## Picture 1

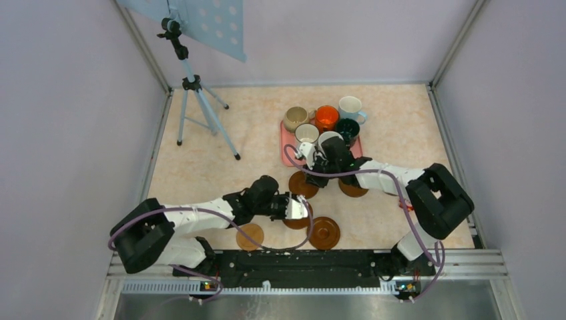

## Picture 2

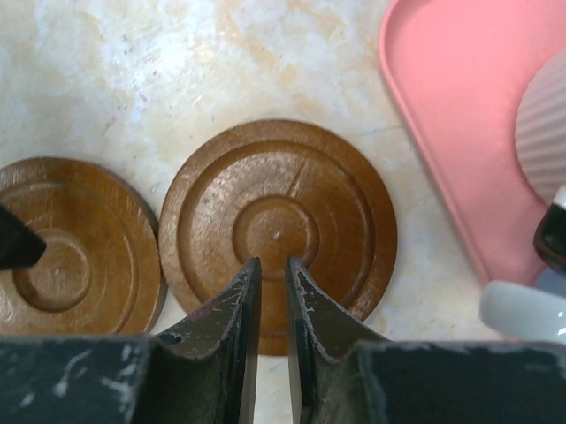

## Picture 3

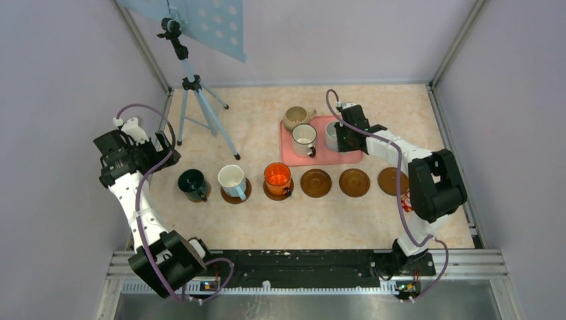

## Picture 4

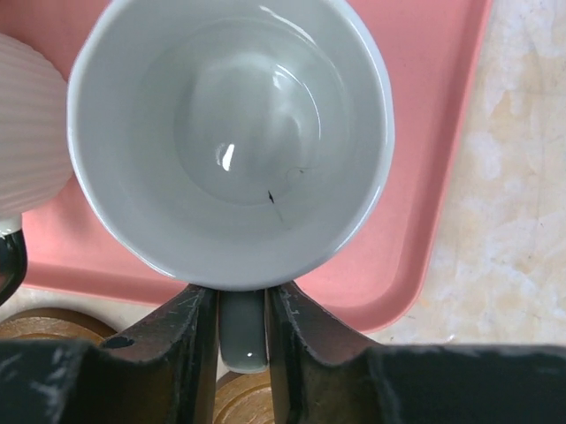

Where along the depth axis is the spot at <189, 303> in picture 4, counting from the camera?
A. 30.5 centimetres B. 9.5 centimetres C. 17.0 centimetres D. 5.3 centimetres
B
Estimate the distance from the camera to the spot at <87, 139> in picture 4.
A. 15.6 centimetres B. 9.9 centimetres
B
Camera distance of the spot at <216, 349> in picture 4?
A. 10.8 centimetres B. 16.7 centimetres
A
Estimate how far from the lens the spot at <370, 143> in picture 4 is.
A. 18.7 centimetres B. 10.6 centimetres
B
